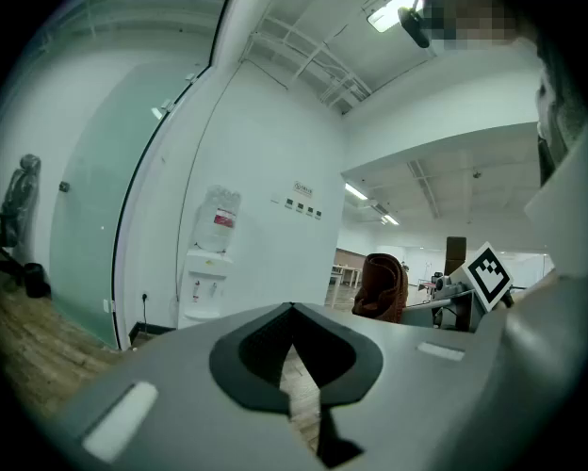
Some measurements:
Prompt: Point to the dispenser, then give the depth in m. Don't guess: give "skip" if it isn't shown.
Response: (206, 279), 0.80 m

